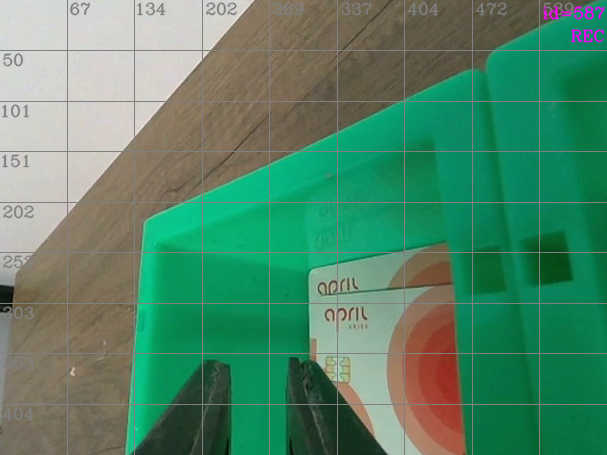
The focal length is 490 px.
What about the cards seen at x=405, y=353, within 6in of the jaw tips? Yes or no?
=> yes
